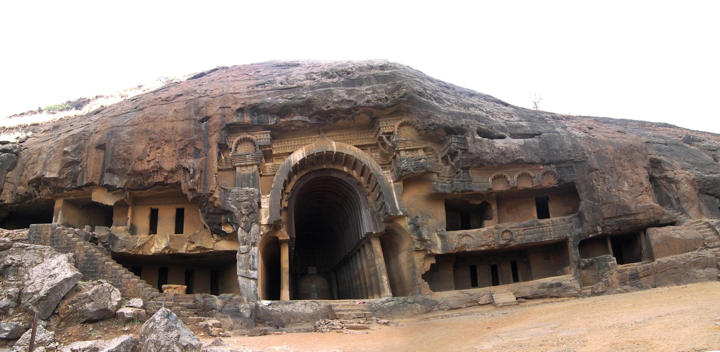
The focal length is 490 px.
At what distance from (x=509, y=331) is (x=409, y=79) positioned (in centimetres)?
1394

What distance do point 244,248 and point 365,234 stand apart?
521 cm

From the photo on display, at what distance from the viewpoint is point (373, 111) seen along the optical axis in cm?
2286

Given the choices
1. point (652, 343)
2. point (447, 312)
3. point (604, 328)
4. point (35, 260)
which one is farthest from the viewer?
point (447, 312)

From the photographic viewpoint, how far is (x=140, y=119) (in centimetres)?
2194

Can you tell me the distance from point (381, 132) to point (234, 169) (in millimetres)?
6973

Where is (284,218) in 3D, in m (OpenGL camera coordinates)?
(-3.33, -1.87, -21.42)

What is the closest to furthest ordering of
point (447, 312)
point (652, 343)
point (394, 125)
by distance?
point (652, 343) < point (447, 312) < point (394, 125)

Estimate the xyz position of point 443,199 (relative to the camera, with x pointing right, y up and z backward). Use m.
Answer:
(3.95, -1.12, -23.16)

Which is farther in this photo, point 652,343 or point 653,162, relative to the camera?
point 653,162

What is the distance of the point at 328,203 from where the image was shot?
2614 cm

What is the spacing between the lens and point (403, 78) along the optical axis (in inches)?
919

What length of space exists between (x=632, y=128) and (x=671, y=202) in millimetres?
5441

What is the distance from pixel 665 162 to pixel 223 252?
20831 millimetres

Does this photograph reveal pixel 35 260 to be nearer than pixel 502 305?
Yes

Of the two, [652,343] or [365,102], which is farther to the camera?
[365,102]

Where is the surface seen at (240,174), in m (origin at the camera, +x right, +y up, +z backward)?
(-5.24, 0.08, -21.55)

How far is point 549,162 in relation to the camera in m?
22.9

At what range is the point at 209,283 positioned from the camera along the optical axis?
992 inches

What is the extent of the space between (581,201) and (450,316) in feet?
28.8

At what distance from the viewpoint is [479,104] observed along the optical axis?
25125mm

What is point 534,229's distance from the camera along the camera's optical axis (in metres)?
22.3

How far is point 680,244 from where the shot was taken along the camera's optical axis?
766 inches
